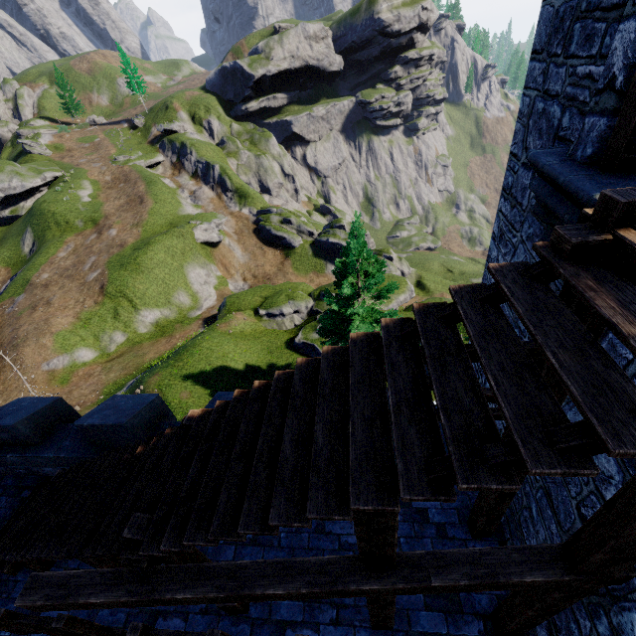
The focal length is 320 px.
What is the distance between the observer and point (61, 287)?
33312 millimetres

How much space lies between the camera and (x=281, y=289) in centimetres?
3152

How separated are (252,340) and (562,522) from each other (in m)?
25.2

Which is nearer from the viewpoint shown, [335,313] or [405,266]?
[335,313]

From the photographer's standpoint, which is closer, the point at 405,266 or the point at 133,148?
the point at 405,266

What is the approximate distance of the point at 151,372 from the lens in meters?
24.1

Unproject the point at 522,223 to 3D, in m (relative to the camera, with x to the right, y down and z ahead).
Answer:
(3.51, -1.63, 5.47)

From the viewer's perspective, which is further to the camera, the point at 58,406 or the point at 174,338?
the point at 174,338

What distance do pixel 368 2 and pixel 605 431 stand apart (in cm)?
8657

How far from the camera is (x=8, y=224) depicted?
46.6 m

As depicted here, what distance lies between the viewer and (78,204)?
42219 mm

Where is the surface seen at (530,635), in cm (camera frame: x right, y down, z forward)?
(348, 521, 521)

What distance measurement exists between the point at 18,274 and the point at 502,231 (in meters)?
48.3

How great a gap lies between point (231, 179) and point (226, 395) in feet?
156

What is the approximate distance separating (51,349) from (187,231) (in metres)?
17.8

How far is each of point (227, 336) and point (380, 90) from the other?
67.1 m

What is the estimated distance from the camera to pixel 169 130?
55.5 m

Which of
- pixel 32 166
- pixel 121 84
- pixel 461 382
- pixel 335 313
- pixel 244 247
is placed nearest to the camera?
pixel 461 382

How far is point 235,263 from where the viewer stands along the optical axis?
4112 centimetres

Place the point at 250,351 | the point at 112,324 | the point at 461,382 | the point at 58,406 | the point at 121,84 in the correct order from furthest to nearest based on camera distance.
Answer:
the point at 121,84, the point at 112,324, the point at 250,351, the point at 58,406, the point at 461,382

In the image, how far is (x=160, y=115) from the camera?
60.0 m

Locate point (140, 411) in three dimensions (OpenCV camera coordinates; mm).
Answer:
(-4336, 2296, 7773)

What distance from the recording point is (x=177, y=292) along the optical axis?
35219 millimetres
